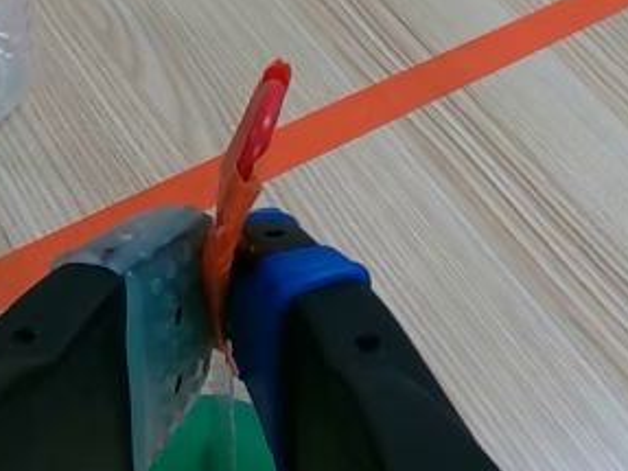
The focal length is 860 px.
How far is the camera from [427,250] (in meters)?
0.328

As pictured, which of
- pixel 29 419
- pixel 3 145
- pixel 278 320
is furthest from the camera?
pixel 3 145

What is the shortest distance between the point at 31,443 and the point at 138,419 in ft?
0.097

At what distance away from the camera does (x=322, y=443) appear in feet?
0.311

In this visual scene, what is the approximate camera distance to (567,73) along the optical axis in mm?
382

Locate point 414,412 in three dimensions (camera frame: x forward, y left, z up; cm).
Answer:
(7.9, -0.9, -1.6)

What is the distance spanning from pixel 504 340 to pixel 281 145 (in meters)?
0.116

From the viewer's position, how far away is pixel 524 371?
0.306m

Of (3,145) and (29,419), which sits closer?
(29,419)

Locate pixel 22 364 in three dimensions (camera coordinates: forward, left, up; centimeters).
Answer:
(8.4, 2.9, -1.3)

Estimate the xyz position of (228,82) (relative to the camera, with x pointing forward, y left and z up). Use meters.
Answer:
(0.361, 0.036, 0.065)

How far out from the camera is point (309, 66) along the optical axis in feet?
1.215

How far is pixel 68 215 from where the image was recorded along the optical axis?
320 millimetres

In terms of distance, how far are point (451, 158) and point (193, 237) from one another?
0.794 ft

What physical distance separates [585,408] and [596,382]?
0.037ft

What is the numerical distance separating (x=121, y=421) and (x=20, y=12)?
0.765 ft

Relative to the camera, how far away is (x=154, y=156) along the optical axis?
0.338 m

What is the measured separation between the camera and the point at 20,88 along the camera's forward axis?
33.0cm

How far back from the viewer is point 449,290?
32.0 centimetres

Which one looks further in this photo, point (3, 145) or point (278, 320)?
point (3, 145)

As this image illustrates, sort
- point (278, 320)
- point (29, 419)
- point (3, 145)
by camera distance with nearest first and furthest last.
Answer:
1. point (29, 419)
2. point (278, 320)
3. point (3, 145)

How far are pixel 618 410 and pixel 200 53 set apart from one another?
0.219m
